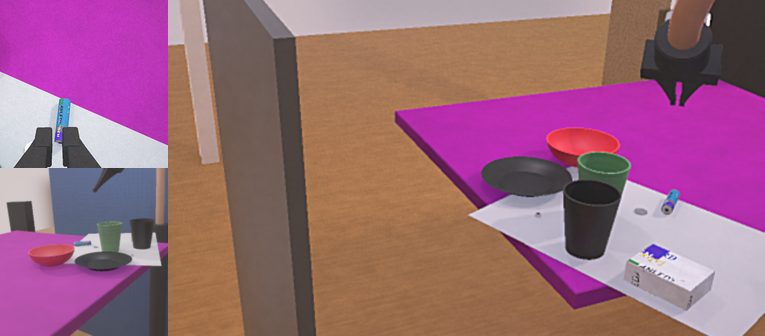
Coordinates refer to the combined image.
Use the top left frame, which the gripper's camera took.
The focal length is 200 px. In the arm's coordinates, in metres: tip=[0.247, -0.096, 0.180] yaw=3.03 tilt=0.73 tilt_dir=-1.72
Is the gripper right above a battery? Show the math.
Battery: pixel (62, 118)
Where the gripper would land, going straight down: (51, 156)
Offset right in the image ≈ 0.014 m
Offset up in the image ≈ 0.052 m
Image right, in the arm's axes = (cos(yaw), sin(yaw)) = (cos(3.03), sin(3.03)) = (-0.994, 0.111)
Image up, in the arm's axes = (-sin(yaw), cos(yaw)) = (-0.111, -0.994)
Move = offset right × image right + offset up × image up = 0.014 × (-0.994, 0.111) + 0.052 × (-0.111, -0.994) = (-0.020, -0.050) m
Target = tip + move = (0.247, -0.096) + (-0.020, -0.050) = (0.227, -0.146) m
Distance to move = √((-0.020)² + (-0.050)²) = 0.054 m
Lined up (within 0.02 m)? 0.054 ≥ 0.02, so no
